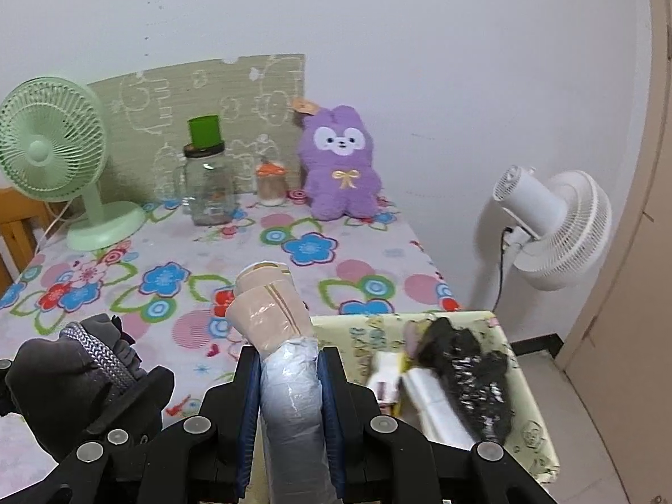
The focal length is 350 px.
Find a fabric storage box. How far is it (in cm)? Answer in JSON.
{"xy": [358, 335], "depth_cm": 26.3}
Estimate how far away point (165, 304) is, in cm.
43.7
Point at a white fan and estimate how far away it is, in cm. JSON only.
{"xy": [562, 231], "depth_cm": 54.5}
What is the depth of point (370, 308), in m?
0.41
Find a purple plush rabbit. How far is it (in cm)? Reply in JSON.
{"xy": [336, 143], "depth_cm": 57.7}
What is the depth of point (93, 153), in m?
0.46
